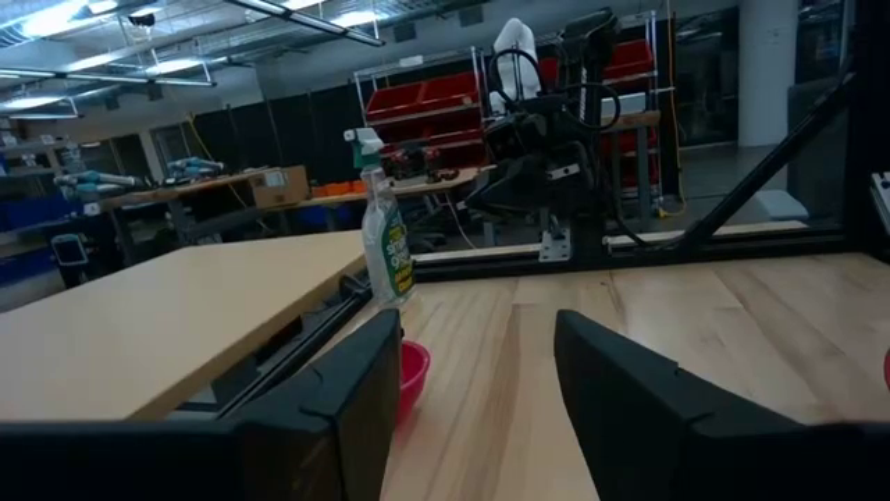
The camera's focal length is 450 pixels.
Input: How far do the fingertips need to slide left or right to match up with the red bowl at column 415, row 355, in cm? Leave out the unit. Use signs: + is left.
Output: 4.4
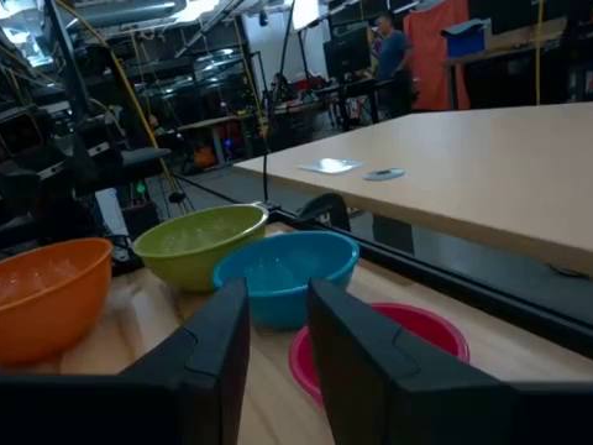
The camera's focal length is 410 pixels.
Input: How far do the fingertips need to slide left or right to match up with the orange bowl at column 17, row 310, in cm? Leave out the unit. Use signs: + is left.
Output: 22.6
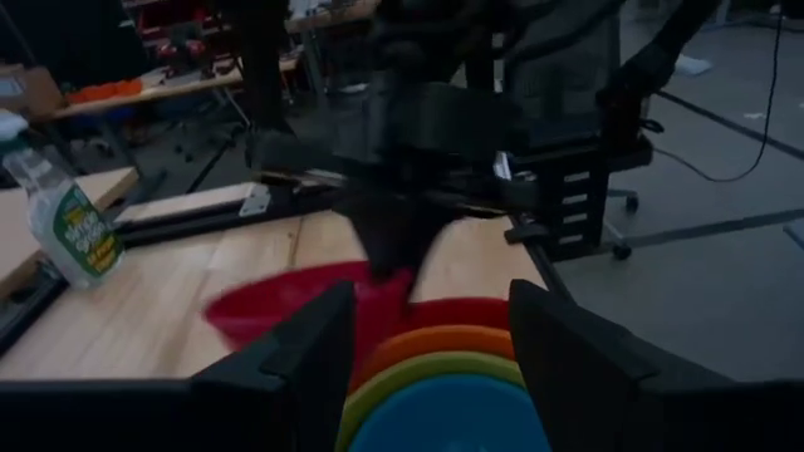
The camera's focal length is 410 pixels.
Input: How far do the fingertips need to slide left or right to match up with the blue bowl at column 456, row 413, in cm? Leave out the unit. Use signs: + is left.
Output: -2.8
